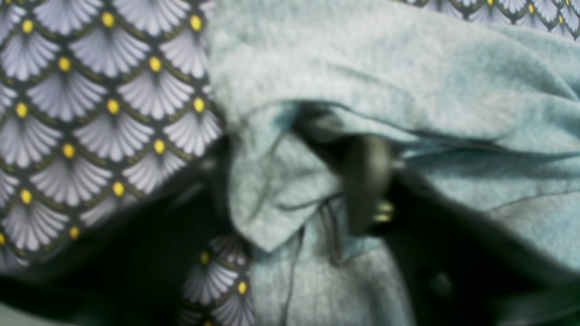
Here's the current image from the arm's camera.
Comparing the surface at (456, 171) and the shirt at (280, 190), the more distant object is the surface at (456, 171).
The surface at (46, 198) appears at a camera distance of 11.2 centimeters.
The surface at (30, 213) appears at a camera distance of 11.2 centimeters.
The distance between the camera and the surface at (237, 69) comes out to 9.9 centimeters.
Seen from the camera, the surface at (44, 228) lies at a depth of 11.3 centimeters.
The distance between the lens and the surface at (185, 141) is 12.2 centimeters.
